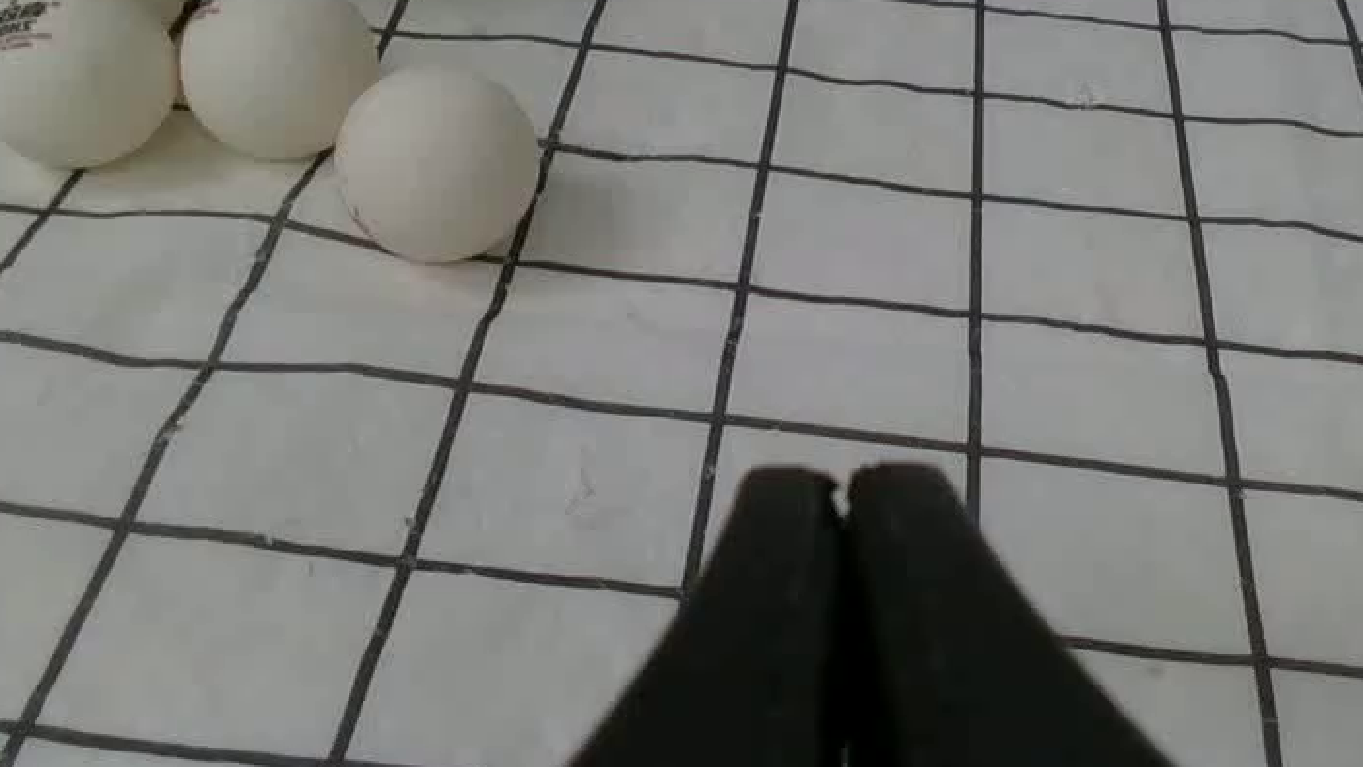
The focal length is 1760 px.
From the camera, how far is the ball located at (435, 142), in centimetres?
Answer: 34.2 cm
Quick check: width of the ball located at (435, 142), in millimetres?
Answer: 39 mm
